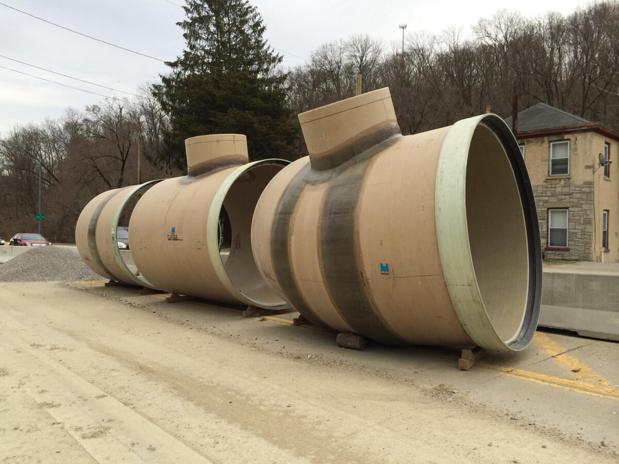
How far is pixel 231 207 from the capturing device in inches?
568

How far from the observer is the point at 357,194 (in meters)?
6.80

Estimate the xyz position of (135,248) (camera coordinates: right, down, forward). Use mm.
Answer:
(-4249, 410, 12727)

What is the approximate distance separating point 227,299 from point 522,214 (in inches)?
240

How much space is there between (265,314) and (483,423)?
657 cm

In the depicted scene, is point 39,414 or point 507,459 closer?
point 507,459

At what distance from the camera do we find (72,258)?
20359 millimetres

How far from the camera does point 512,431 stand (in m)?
4.57

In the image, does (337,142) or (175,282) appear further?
(175,282)

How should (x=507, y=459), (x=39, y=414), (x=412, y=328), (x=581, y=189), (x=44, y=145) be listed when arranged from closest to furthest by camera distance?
(x=507, y=459)
(x=39, y=414)
(x=412, y=328)
(x=581, y=189)
(x=44, y=145)

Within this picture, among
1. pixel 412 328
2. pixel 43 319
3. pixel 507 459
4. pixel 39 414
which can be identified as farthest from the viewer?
pixel 43 319

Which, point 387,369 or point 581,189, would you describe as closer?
point 387,369

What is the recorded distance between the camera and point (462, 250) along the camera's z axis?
5.61 m

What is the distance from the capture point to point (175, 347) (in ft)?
26.4

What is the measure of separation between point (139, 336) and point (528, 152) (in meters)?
20.1

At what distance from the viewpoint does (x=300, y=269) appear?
24.3ft

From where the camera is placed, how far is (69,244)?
48.6 m

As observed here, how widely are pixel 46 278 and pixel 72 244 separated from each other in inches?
1331

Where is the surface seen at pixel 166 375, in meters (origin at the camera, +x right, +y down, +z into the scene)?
(-1.79, 1.79, 6.51)

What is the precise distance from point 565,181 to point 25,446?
2301 cm

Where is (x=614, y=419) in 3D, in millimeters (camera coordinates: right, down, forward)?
(2836, 1743, 4832)

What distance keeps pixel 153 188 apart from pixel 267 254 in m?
6.19

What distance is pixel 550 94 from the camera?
137 feet
